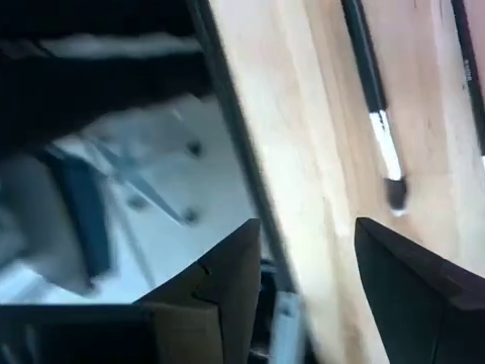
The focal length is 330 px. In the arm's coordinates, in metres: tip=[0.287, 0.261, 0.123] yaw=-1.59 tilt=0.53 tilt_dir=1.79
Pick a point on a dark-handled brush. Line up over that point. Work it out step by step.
Dark-handled brush: at (396, 196)
Spot straight below the gripper: (400, 129)
Offset right in the image: about 0.005 m
Offset up in the image: about -0.047 m
Image right, in the arm's axes = (cos(yaw), sin(yaw)) = (cos(-1.59), sin(-1.59)) = (-0.019, -1.000)
Image up, in the arm's axes = (-sin(yaw), cos(yaw)) = (1.000, -0.019)
Move = offset right * image right + offset up * image up = 0.005 * (-0.019, -1.000) + (-0.047) * (1.000, -0.019) = (-0.047, -0.004) m
New position = tip + move = (0.287, 0.261) + (-0.047, -0.004) = (0.240, 0.257) m
Distance to move = sqrt((-0.047)^2 + (-0.004)^2) = 0.047 m
Lined up before moving (within 0.02 m)? 0.047 >= 0.02, so no
